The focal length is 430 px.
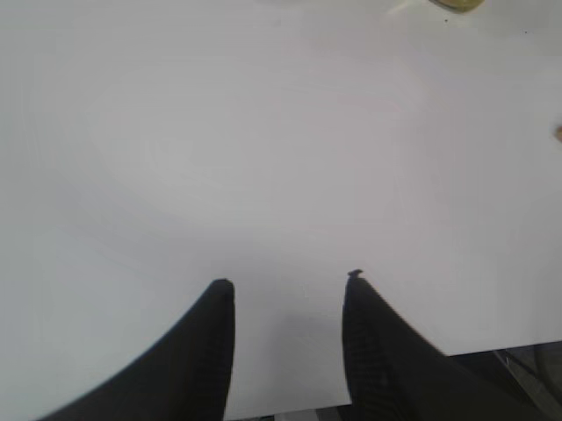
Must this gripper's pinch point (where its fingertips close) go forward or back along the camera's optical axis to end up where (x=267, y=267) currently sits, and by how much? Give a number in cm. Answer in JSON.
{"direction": "forward", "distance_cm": 19.4}

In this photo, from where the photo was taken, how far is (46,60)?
30.8 cm

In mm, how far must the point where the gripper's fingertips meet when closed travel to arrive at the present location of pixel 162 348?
45

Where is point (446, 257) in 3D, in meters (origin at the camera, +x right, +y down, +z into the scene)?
(0.125, 0.046, 0.328)

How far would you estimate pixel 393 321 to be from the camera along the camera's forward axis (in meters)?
0.094

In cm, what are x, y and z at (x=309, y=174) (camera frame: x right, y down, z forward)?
(2.1, -1.7, 32.1)

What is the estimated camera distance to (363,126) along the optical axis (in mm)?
328

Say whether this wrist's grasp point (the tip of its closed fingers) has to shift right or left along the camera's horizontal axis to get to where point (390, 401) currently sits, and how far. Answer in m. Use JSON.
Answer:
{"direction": "right", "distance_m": 0.017}

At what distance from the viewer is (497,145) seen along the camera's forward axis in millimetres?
337

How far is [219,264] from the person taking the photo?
0.312 metres

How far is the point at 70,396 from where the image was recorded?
29.7 cm

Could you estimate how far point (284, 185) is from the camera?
0.319 m

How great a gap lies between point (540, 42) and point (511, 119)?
68 mm

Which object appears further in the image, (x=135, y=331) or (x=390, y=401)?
(x=135, y=331)

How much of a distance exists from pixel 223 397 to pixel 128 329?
22.3 cm

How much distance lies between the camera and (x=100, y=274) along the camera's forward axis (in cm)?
30.3

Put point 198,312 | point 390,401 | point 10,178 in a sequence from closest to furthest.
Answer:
point 390,401, point 198,312, point 10,178

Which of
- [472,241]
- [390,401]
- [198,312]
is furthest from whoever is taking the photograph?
[472,241]

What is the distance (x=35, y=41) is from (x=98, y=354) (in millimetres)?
224

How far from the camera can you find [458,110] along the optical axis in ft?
1.100

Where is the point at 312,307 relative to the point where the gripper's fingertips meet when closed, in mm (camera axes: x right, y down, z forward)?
(20, 50, 196)

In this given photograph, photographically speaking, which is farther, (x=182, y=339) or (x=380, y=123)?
(x=380, y=123)

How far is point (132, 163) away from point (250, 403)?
7.48 inches

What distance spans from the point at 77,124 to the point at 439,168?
267 millimetres

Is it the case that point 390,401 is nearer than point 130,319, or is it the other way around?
point 390,401

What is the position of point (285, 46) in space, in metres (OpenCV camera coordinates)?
(0.003, -0.112, 0.325)

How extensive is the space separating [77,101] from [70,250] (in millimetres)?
105
